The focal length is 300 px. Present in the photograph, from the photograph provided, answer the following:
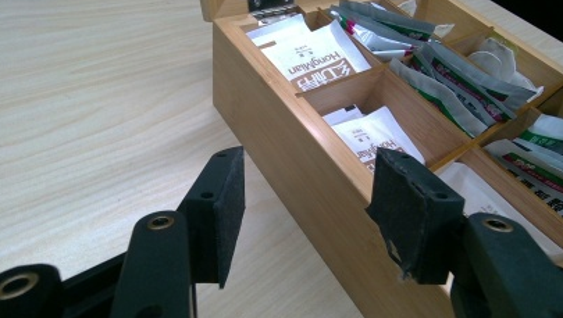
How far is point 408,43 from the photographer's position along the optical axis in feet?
0.676

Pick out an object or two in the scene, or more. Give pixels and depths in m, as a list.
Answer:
- box wall (296,163): 0.169 m

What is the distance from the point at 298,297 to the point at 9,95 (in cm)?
24.7

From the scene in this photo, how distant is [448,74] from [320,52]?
3.31 inches

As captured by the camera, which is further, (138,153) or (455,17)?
(455,17)

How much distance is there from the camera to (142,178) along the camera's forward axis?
0.651 ft

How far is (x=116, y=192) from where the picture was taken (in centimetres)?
19.0

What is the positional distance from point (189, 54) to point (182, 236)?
0.826 feet

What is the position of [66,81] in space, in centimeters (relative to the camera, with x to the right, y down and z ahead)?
(-16.9, -6.1, 23.6)

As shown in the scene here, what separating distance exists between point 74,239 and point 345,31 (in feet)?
0.694

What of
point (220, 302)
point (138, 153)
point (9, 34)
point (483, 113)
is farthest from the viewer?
point (9, 34)

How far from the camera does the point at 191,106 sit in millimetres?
243

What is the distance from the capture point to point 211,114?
9.49 inches

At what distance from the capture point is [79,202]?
7.20 inches

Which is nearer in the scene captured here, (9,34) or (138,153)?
(138,153)

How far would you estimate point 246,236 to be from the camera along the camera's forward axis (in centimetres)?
18.7

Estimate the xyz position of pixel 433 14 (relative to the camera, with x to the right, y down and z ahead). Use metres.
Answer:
(0.145, -0.138, 0.284)

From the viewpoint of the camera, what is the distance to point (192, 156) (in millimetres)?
215
